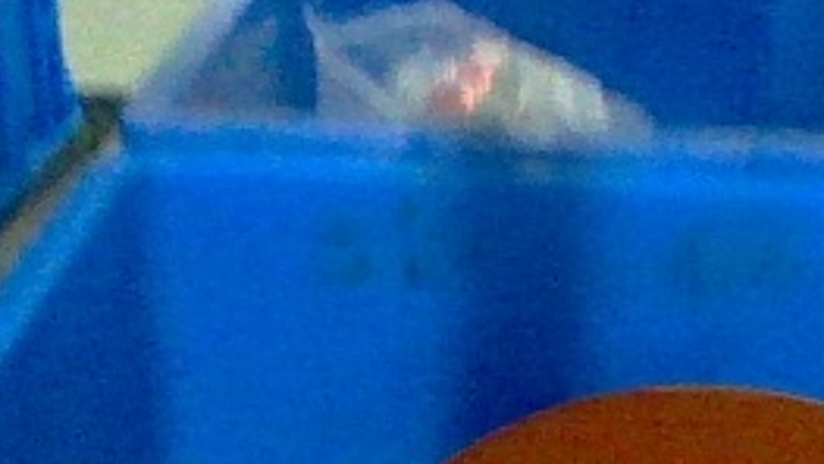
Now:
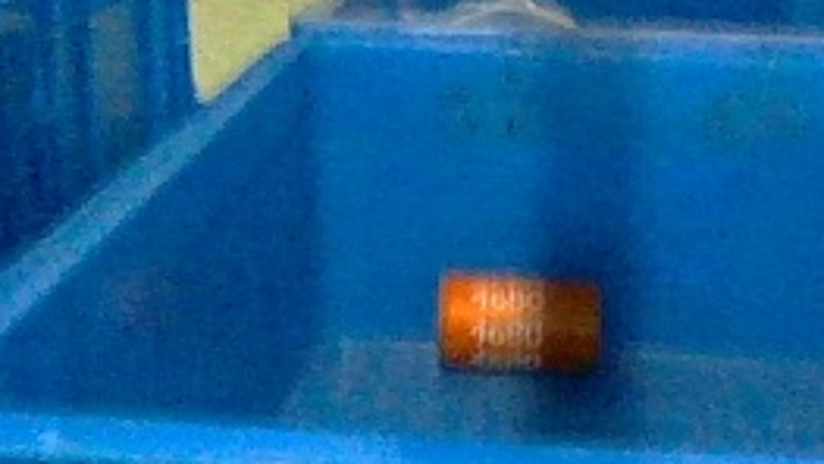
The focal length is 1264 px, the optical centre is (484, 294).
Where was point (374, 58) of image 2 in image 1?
[228, 184]
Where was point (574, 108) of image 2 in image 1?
[498, 246]
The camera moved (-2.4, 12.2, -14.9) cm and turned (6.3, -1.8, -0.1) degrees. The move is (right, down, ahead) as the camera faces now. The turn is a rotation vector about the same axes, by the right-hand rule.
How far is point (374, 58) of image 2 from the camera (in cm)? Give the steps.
Same point in image 1: (228, 184)
Lens distortion: small
Corrected for the turn = (228, 184) rotated by (-6.3, 1.8, 0.1) degrees = (270, 323)
Disparity in y = 323 - 58 = 265 px
Pixels from centre = 323 - 294 = 29 px
Depth = (focal length * move down - pixels from centre * move ahead) / disparity = (1264 * 12.2 - 29 * (-14.9)) / 265 = (15420.8 - (-432.1)) / 265 = 15852.9 / 265 = 59.8 cm
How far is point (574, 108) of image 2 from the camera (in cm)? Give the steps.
Same point in image 1: (498, 246)
Lens distortion: small
Corrected for the turn = (498, 246) rotated by (-6.3, 1.8, 0.1) degrees = (538, 385)
Disparity in y = 385 - 108 = 277 px
Pixels from centre = 385 - 294 = 91 px
Depth = (focal length * move down - pixels from centre * move ahead) / disparity = (1264 * 12.2 - 91 * (-14.9)) / 277 = (15420.8 - (-1355.9)) / 277 = 16776.7 / 277 = 60.6 cm
